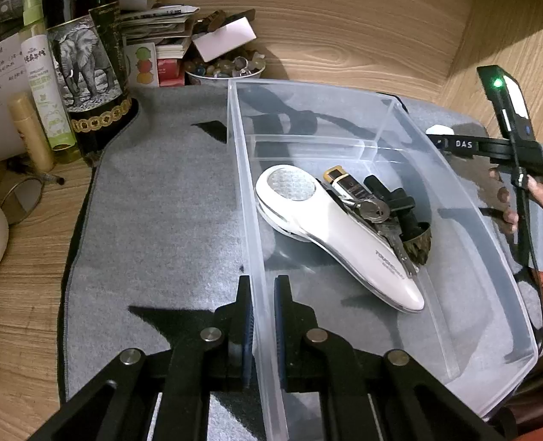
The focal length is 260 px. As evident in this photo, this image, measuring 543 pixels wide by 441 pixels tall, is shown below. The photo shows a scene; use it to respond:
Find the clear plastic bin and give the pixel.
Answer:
(475,216)

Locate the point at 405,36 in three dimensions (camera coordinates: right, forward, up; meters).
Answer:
(0.246, 0.344, 0.336)

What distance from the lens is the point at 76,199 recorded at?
0.205 metres

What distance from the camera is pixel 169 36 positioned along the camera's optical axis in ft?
0.700

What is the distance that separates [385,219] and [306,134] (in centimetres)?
11.0

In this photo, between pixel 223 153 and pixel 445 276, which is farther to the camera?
pixel 223 153

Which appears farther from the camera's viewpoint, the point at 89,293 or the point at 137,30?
the point at 137,30

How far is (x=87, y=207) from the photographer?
0.189m

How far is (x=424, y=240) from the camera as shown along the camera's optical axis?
179mm

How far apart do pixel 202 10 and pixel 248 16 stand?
77mm

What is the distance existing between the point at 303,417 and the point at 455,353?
0.130 meters

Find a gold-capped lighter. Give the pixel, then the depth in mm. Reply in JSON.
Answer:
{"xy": [341, 181], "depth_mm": 224}

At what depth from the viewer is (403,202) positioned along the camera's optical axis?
0.198 m

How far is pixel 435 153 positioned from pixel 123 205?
260 mm

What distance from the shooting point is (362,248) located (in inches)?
6.52

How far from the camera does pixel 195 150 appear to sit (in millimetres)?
241

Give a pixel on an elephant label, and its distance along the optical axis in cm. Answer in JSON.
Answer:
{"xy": [83, 49], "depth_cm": 13.3}

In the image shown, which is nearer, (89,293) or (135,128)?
(89,293)

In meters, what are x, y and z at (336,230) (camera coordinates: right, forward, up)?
(0.043, 0.170, -0.006)

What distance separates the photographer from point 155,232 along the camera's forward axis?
0.609 ft
